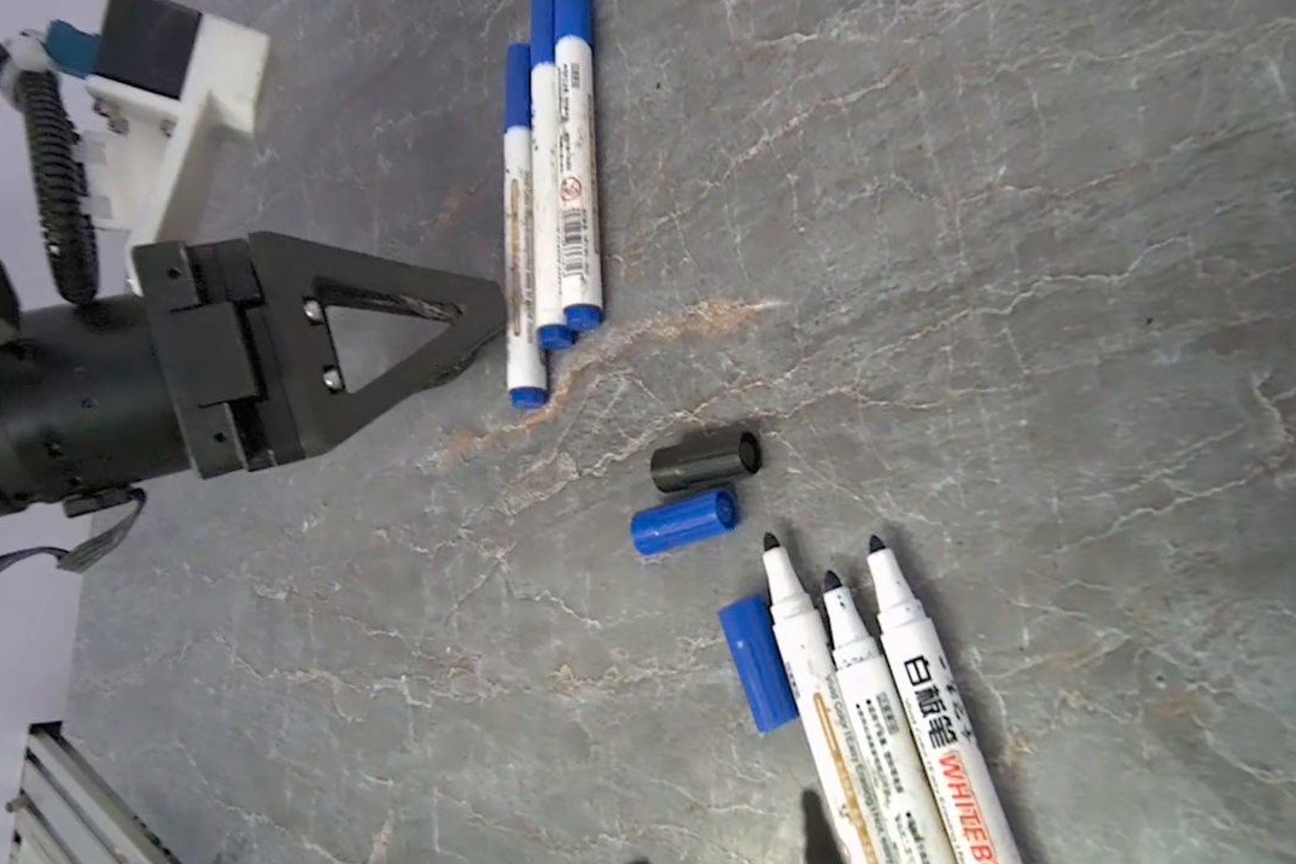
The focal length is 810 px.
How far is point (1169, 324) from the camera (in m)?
0.184
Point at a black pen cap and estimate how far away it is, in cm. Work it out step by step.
Pixel: (704, 455)
Opposite edges: (649, 471), (760, 444)
Size in pixels = sqrt((760 - 649)**2 + (471 - 444)**2) = 114 px
True size ~ 3.7 cm
Distance = focal length * true size / size in pixels = 810 * 3.7 / 114 = 26.3 cm
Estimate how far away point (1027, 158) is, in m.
0.207
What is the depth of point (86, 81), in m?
0.244
